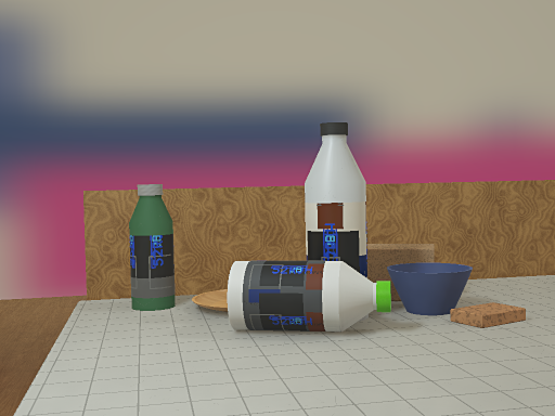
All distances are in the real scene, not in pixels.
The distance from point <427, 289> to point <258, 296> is 7.5 inches.
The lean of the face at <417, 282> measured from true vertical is 22 degrees.
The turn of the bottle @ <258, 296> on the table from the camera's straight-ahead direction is 79 degrees.
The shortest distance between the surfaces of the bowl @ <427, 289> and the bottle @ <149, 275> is 10.0 inches.
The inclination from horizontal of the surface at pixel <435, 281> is 68 degrees.
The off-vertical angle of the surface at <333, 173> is 26 degrees.
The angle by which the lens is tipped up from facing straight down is 88 degrees.
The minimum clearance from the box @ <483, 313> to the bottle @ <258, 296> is 2.9 inches.
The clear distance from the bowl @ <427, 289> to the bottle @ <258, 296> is 2.3 inches.
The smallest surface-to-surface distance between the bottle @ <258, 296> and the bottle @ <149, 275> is 5.1 inches.
